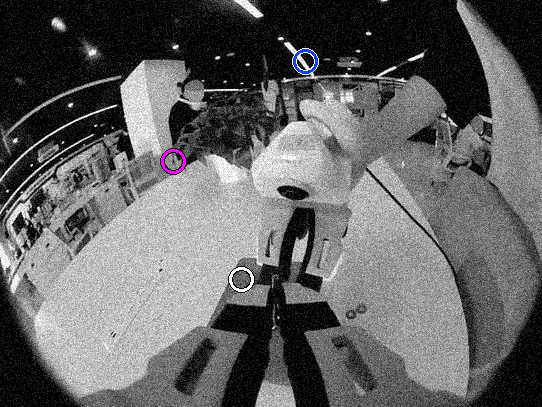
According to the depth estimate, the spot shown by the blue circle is 385 centimeters from the camera.
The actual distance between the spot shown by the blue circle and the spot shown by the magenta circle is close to 528 centimeters.
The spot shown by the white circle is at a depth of 25 centimeters.
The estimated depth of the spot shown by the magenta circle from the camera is 55 centimeters.
